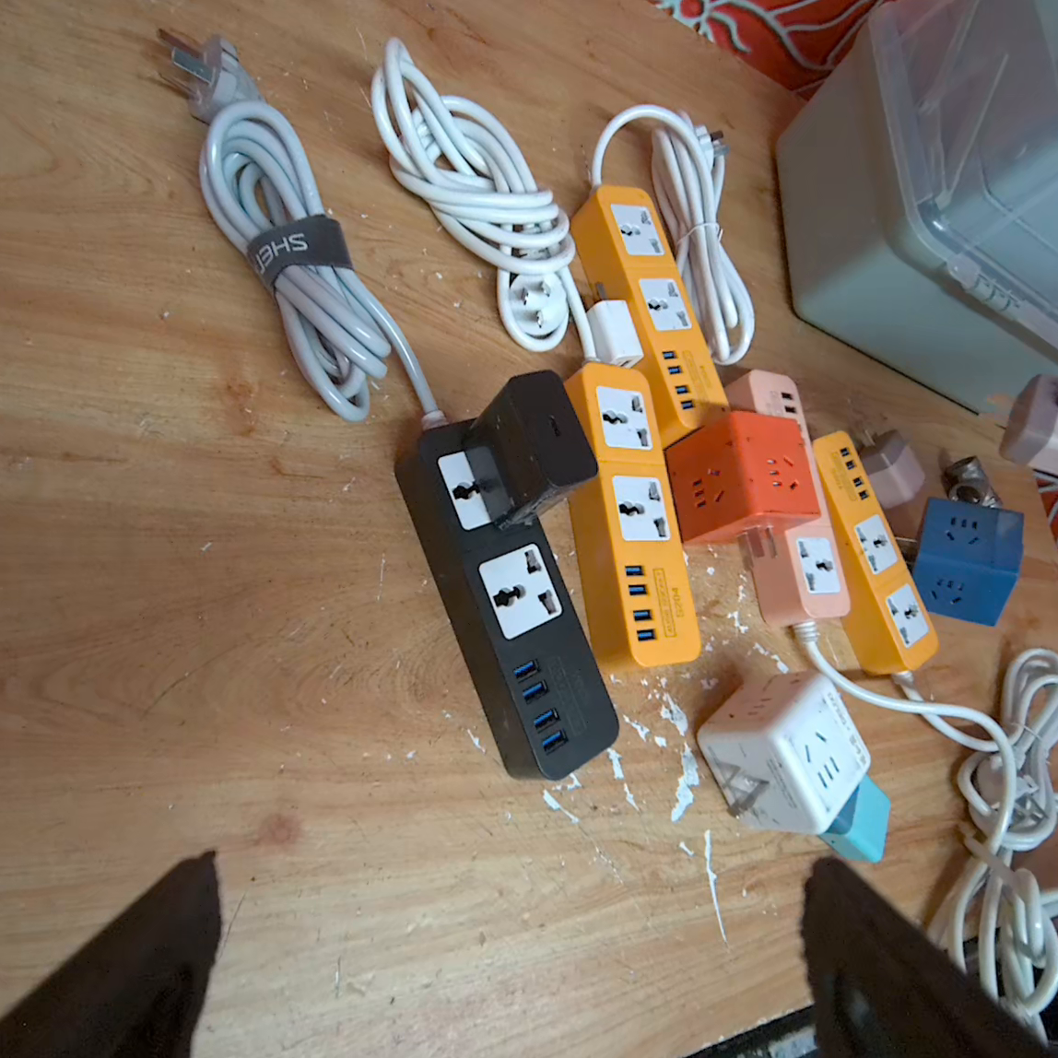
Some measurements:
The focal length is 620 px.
Question: For a two-finger grasp, how wide is the black plug block at (533, 458)? (Unit: cm) Answer in JSON.
Answer: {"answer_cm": 5.2}

Question: For a two-finger grasp, how wide is the black adapter at (514, 619)? (Unit: cm) Answer in JSON.
Answer: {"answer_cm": 5.4}

Question: For a two-finger grasp, how wide is the socket at (631, 555)? (Unit: cm) Answer in JSON.
Answer: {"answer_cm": 5.6}

Question: What depth does the camera see the black adapter at (514, 619) at? (Unit: cm) Answer in JSON.
Answer: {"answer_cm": 27.9}

